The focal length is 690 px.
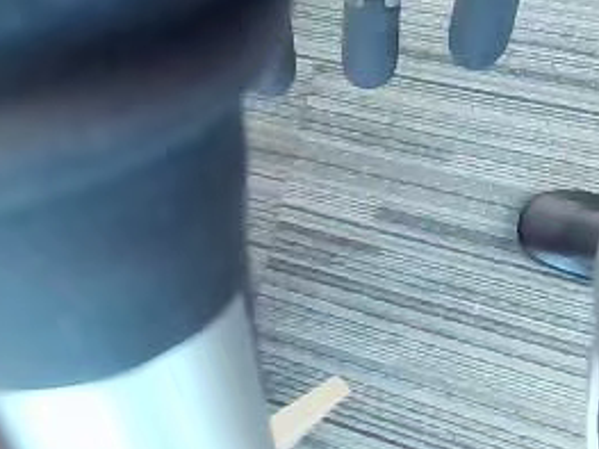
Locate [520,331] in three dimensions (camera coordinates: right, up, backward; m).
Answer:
(0.184, -0.090, -0.575)

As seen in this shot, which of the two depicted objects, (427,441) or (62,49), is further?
(427,441)

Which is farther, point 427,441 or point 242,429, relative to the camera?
point 427,441

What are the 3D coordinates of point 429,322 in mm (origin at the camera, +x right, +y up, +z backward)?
(112, -85, -596)

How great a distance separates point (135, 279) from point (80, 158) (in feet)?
0.046

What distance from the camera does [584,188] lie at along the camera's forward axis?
1.865ft

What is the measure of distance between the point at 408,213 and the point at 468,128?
88mm

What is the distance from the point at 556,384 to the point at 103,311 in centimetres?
56.7

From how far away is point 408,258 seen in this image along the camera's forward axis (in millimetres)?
605

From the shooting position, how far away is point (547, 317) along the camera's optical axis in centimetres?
57.0

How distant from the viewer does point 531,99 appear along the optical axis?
1.918ft

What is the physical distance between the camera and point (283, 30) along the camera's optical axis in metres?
0.070

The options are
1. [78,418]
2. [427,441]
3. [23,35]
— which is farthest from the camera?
[427,441]

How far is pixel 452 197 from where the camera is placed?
598mm

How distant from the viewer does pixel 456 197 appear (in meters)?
0.597

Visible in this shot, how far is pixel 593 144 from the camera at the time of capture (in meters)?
0.569

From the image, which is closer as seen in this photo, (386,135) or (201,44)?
(201,44)

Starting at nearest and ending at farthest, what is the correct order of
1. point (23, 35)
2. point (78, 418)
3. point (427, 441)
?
point (23, 35) → point (78, 418) → point (427, 441)

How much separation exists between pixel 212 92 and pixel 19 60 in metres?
0.014

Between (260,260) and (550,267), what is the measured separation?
0.253 metres

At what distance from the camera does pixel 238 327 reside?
0.251 ft

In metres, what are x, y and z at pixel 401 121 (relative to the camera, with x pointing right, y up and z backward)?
(0.090, 0.091, -0.614)
